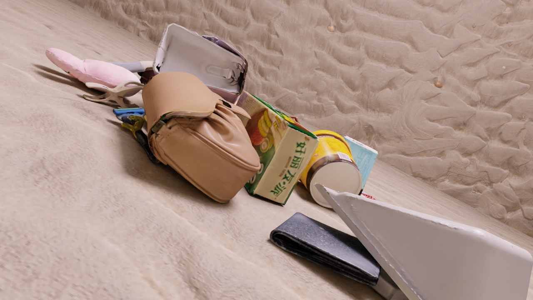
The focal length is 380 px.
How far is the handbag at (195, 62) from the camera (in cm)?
67.5
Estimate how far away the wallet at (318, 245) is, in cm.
43.6
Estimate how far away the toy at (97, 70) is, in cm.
66.9
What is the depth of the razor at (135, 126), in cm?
51.2
